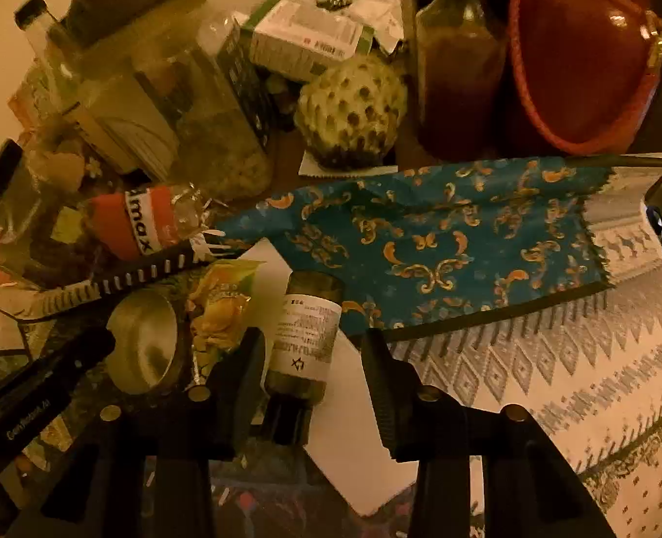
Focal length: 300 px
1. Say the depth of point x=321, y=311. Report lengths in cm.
Depth: 12.2 centimeters.
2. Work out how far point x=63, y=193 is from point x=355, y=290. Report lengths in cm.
Just about 24.5 centimeters.
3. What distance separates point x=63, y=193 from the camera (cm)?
Roughly 16.9 centimeters.
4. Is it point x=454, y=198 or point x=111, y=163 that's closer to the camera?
That's point x=454, y=198.
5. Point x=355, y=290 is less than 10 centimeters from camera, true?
no
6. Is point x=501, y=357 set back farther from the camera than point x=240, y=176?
no
